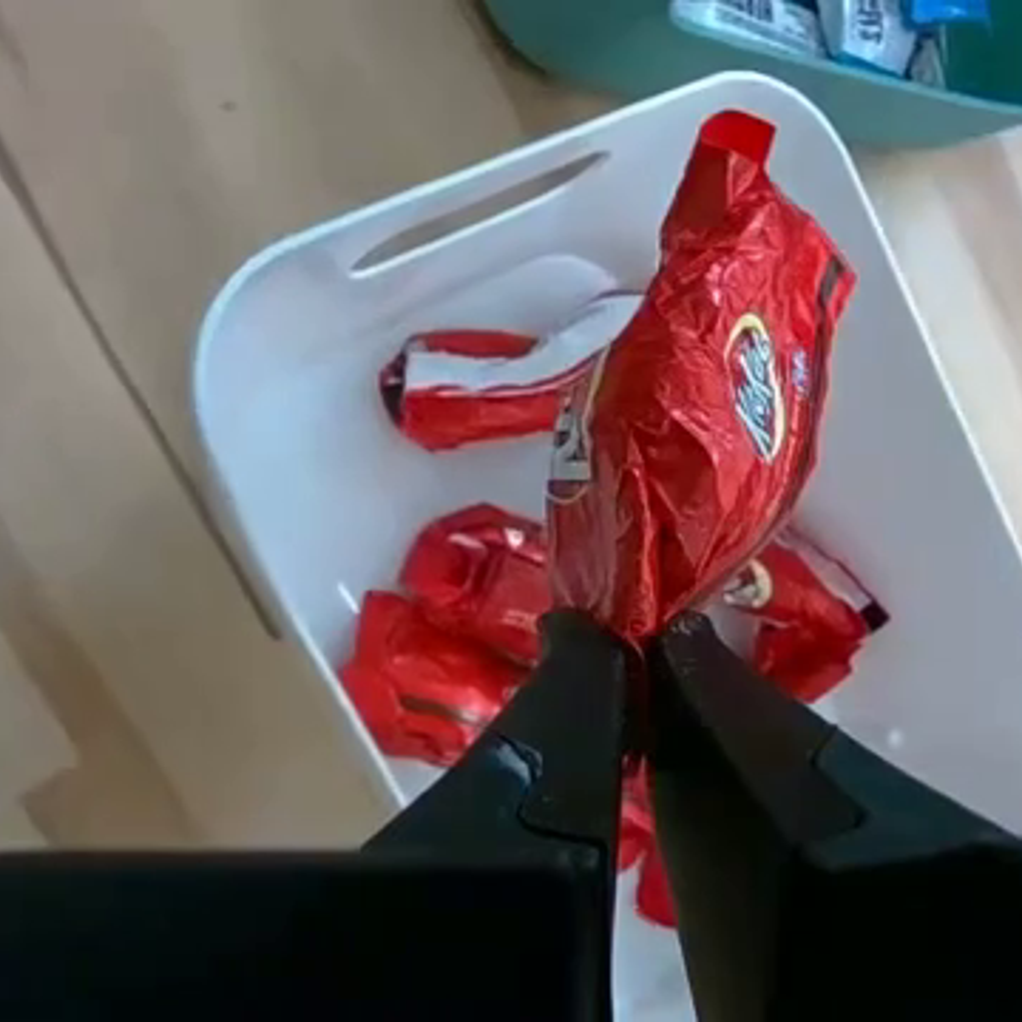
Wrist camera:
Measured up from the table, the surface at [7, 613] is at 0.000 meters.
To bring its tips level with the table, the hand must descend 0.119 meters.
